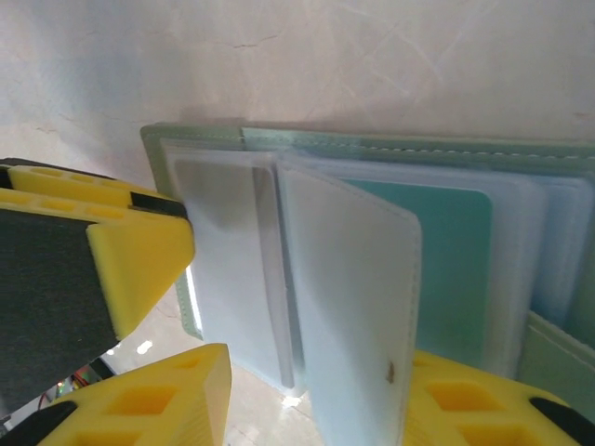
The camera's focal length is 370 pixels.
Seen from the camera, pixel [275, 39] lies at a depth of 99mm.
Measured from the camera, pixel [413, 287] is 72mm away.
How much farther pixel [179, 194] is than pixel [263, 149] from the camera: 33mm.
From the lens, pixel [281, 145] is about 109mm away.
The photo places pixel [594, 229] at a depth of 71mm.
